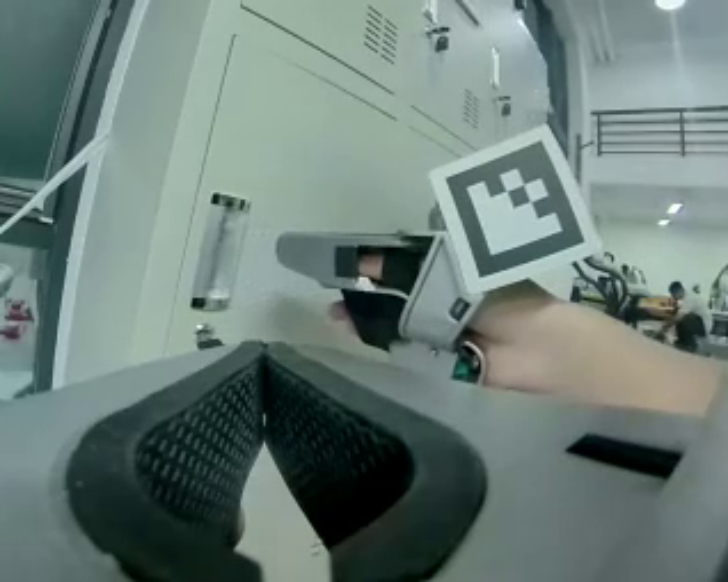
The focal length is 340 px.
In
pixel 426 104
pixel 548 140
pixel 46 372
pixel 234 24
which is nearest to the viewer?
pixel 548 140

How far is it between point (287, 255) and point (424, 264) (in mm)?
106

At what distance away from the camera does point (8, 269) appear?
0.884m

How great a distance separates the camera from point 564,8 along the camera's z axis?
3.834 m

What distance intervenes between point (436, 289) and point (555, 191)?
7.2 cm

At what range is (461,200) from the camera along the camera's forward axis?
0.552 feet

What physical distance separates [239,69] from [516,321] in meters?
0.288

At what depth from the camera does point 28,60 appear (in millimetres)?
492

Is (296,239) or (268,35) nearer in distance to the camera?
(296,239)

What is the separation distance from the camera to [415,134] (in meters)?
0.482

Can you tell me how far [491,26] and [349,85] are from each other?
559 millimetres

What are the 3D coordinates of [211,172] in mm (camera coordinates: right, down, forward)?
(-127, -96, 262)

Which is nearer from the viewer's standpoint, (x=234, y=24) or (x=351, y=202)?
(x=234, y=24)

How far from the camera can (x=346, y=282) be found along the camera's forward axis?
214 mm

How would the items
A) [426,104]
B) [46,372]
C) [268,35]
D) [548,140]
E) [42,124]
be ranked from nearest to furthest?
1. [548,140]
2. [268,35]
3. [426,104]
4. [42,124]
5. [46,372]

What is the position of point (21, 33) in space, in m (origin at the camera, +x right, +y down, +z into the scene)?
(-0.895, -0.633, 0.440)

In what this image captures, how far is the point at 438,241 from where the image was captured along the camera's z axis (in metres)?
0.177

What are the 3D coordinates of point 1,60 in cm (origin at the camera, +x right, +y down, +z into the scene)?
(-94.4, -54.4, 43.8)

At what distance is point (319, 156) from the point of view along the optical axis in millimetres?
351

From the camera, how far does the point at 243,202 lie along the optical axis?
0.296m

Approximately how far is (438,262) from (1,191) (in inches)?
36.82

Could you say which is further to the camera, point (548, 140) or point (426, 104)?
point (426, 104)

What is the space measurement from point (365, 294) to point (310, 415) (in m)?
0.160
